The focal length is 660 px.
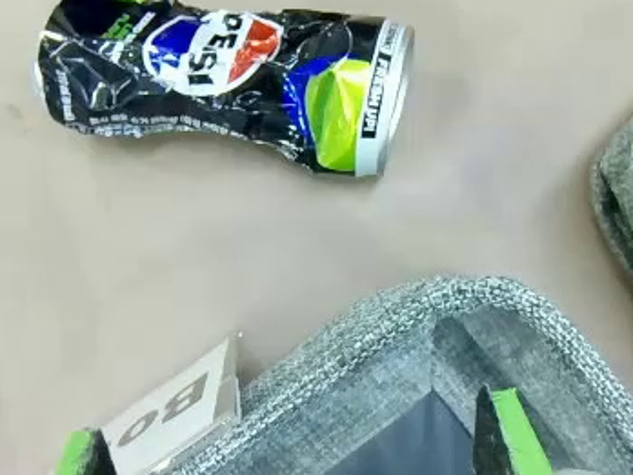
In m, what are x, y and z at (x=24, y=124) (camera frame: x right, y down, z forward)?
(-0.128, -0.051, 0.267)

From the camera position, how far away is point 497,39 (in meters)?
0.256

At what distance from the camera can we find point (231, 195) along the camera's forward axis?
0.256 meters

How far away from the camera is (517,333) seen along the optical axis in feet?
0.589

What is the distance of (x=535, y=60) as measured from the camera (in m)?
0.254

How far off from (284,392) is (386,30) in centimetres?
12.0

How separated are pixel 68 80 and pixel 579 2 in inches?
8.24

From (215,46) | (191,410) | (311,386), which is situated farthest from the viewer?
(215,46)

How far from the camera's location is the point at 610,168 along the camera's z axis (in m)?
0.222

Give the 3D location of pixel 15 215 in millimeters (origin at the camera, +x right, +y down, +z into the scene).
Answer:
(-129, -10, 263)

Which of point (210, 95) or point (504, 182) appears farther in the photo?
point (504, 182)

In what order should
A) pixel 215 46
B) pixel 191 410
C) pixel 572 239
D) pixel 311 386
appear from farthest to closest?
pixel 572 239 → pixel 215 46 → pixel 191 410 → pixel 311 386

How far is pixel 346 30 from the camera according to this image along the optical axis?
0.211 m

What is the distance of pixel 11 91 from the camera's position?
27.0 cm

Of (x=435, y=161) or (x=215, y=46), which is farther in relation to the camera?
(x=435, y=161)

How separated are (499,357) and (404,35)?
0.357 feet

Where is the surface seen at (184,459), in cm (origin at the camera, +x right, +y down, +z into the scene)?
(-3.5, 6.0, 16.8)

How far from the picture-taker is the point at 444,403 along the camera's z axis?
239 millimetres

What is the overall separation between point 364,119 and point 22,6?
0.595 ft

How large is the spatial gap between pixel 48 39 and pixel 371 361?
0.515 feet

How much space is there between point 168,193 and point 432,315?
0.131m

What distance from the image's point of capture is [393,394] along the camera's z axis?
23.7 centimetres

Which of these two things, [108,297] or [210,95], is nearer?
[210,95]
